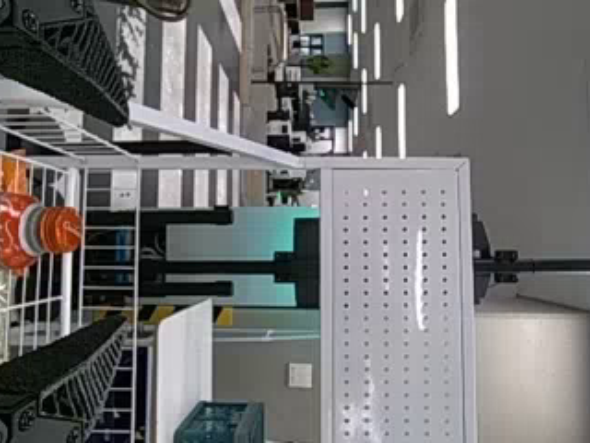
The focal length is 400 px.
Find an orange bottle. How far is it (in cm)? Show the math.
Pixel: (6, 229)
Opposite edges: (13, 268), (18, 194)
Size in the image = √((18 - 13)² + (268 - 194)²) = 74 px
Real size ≈ 5.9 cm
Depth = focal length · real size / size in the image = 400 · 5.9 / 74 = 31.9 cm
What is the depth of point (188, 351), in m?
1.412
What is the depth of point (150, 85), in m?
2.913
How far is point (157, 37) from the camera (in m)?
3.060
